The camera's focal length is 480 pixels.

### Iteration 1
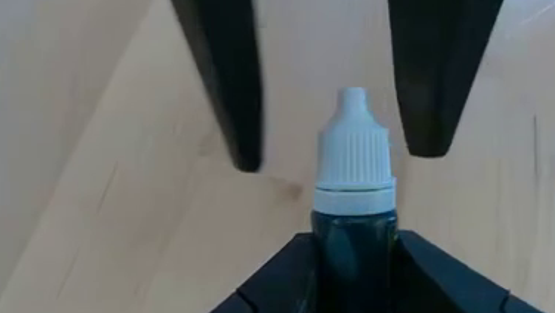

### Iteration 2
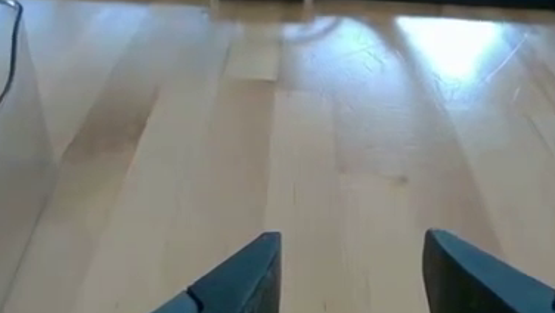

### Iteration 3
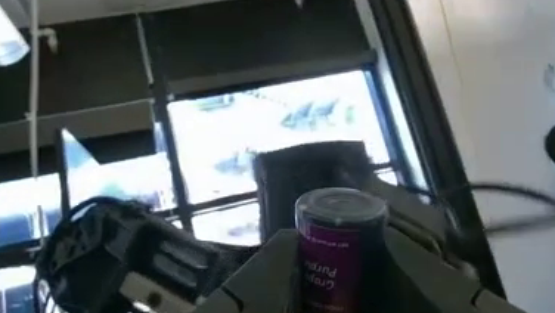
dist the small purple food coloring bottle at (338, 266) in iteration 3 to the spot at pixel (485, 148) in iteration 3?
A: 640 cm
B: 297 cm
B: 297 cm
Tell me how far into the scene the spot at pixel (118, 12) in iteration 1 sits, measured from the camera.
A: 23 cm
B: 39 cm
A: 23 cm
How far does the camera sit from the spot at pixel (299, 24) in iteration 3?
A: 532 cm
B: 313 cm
B: 313 cm
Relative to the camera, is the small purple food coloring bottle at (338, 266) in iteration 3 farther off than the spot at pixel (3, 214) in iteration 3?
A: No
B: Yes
A: No
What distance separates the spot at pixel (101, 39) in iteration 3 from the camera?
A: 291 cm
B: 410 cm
A: 291 cm
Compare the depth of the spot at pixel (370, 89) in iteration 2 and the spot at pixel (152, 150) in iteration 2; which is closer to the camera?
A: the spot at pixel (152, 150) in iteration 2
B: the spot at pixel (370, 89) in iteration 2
A: the spot at pixel (152, 150) in iteration 2
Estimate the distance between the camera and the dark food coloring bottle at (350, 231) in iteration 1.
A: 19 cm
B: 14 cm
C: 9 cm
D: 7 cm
C: 9 cm
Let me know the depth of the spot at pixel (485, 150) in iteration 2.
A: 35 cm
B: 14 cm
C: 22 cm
A: 35 cm
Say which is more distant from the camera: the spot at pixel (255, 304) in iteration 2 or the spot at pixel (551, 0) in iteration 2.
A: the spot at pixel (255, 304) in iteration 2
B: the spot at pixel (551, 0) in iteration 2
B: the spot at pixel (551, 0) in iteration 2
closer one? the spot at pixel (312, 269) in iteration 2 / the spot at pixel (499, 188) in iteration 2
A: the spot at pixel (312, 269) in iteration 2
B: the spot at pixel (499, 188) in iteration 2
A: the spot at pixel (312, 269) in iteration 2
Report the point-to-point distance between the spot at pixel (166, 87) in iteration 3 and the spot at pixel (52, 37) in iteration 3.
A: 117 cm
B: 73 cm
B: 73 cm
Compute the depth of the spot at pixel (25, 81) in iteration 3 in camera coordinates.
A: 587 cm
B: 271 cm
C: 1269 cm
B: 271 cm
